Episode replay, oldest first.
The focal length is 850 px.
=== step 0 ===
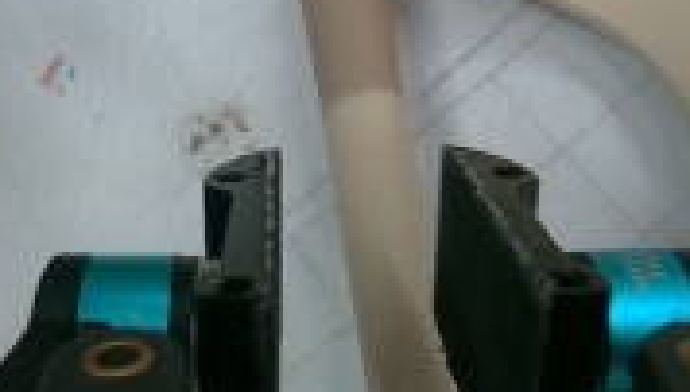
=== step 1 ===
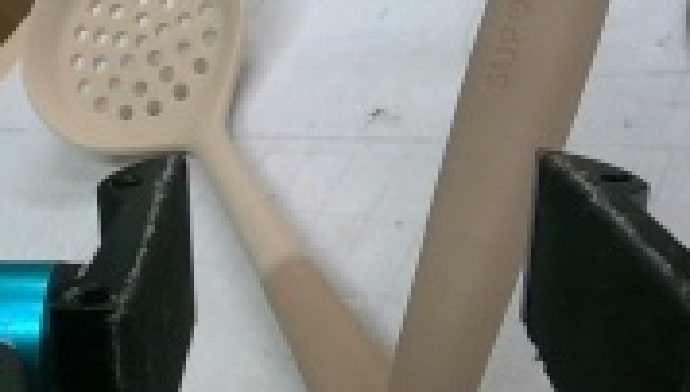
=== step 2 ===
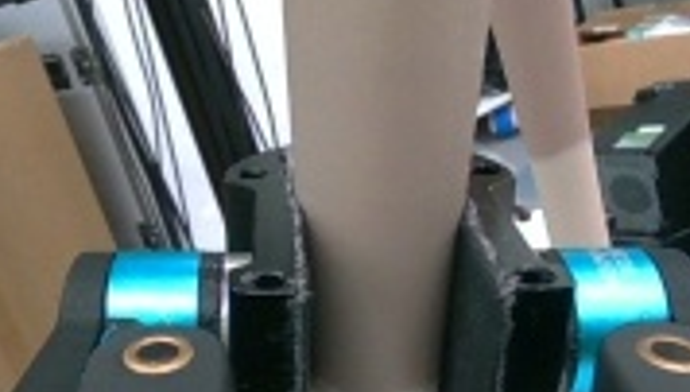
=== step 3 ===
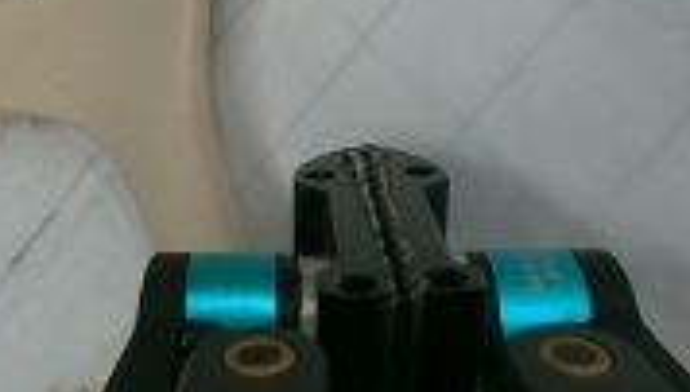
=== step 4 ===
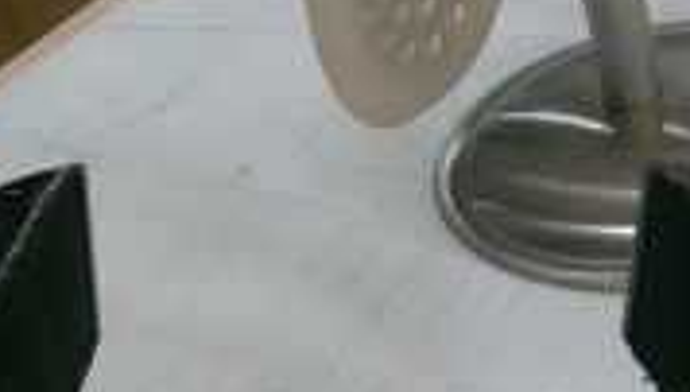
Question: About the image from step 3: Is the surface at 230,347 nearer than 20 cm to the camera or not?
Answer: yes

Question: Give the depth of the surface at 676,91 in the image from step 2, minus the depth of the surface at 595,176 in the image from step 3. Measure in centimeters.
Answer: 175.2 cm

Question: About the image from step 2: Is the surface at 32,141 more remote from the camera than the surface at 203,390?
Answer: yes

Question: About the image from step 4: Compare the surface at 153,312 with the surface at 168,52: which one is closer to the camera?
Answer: the surface at 153,312

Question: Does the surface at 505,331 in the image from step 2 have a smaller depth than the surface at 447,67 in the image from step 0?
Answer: yes

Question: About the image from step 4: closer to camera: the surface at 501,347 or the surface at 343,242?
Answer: the surface at 501,347

